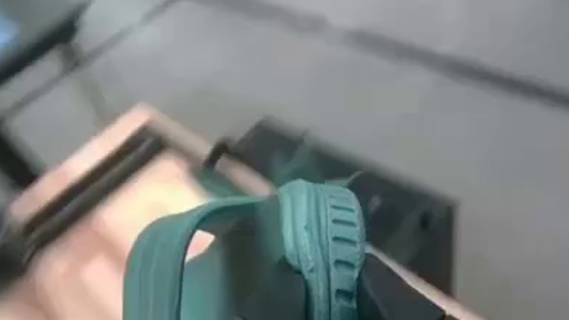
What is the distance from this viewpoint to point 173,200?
0.83m

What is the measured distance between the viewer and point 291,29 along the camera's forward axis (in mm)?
2744

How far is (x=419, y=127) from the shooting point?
1.98 metres

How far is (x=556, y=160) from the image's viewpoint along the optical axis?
170.3 centimetres

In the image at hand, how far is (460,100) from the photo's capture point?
202.7 centimetres

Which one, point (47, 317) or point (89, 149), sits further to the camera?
point (89, 149)

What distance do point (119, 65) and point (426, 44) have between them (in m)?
1.83

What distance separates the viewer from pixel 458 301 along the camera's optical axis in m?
1.44

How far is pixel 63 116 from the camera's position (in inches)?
106.99

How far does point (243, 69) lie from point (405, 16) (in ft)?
2.95

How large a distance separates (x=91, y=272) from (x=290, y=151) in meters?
0.60

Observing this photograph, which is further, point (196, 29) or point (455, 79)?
point (196, 29)

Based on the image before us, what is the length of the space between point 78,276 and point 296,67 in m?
1.89

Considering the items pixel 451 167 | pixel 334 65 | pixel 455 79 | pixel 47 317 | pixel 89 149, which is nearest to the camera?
pixel 47 317

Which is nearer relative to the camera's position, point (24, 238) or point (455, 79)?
point (24, 238)

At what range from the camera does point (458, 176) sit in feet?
5.78

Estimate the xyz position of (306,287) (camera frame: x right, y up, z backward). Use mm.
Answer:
(4, -24, -89)

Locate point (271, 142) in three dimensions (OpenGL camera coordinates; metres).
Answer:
(-0.034, 0.043, -1.214)

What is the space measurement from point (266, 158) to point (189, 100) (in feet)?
4.82

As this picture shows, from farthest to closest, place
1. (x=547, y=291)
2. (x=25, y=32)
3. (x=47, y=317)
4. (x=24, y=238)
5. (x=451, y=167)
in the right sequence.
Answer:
(x=451, y=167) > (x=547, y=291) > (x=25, y=32) > (x=24, y=238) > (x=47, y=317)

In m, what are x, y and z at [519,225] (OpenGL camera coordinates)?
(0.780, -0.220, -1.563)

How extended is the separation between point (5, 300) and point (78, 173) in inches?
10.60

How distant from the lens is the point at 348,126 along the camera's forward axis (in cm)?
209.6
